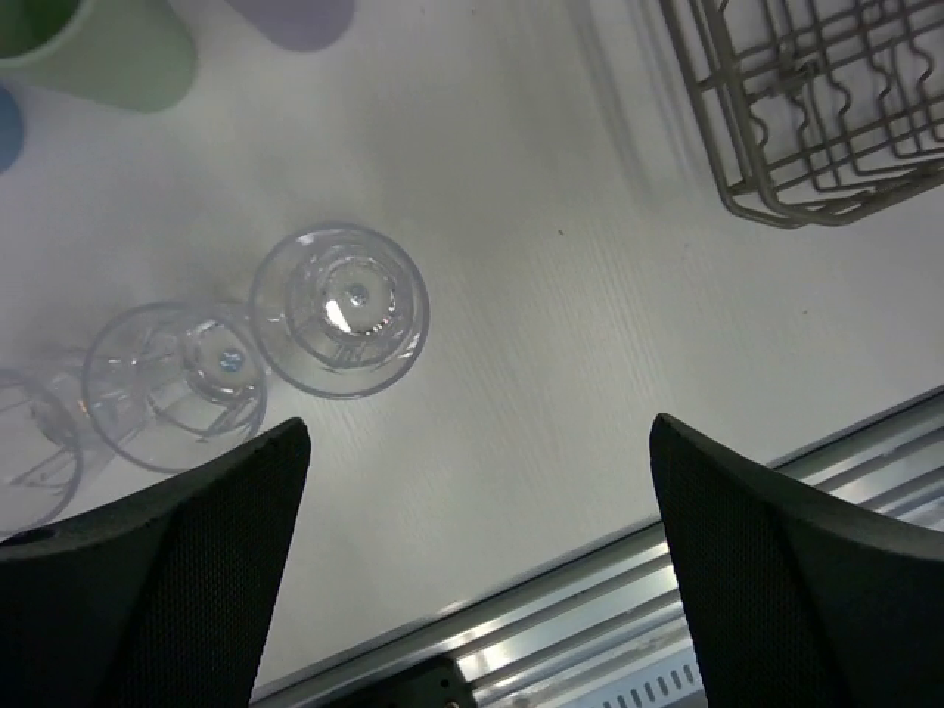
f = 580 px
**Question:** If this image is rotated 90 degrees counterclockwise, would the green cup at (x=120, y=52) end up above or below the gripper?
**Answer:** below

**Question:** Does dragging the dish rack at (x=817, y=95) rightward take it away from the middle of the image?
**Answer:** yes

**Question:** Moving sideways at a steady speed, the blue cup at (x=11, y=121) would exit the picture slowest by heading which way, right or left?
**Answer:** right

